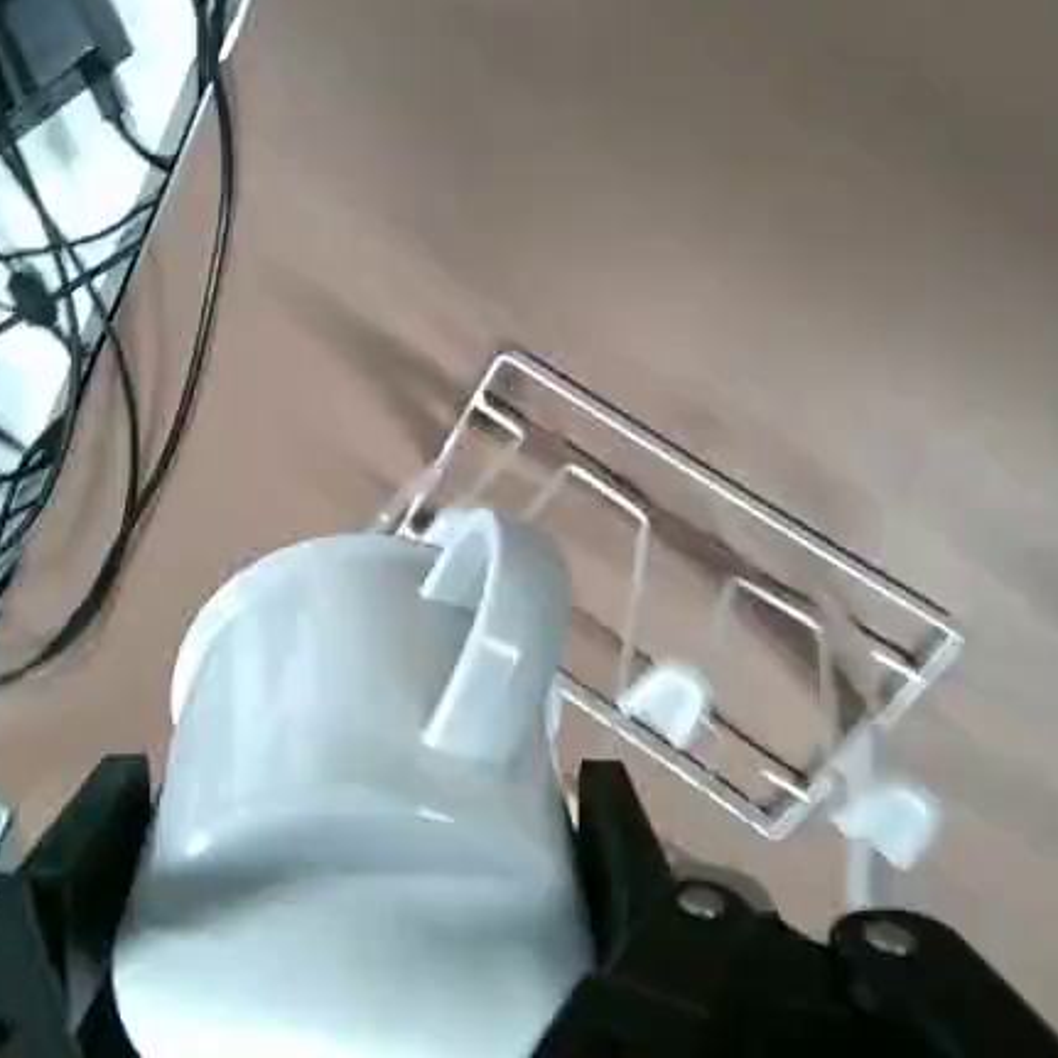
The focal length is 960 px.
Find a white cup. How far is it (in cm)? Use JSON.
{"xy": [357, 887], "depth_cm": 12.3}
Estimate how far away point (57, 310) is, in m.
0.516
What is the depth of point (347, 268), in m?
0.452
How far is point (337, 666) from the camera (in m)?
0.141
